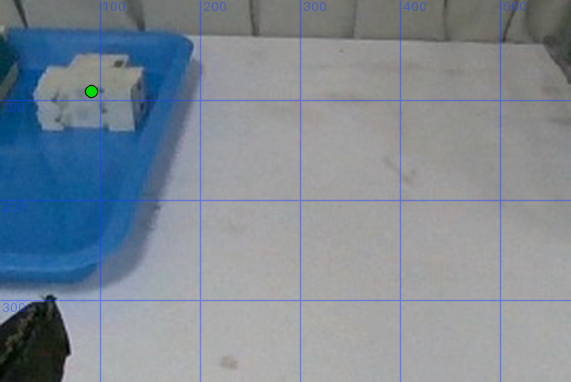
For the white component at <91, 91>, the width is 3.2 in.
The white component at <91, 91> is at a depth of 25.1 in.
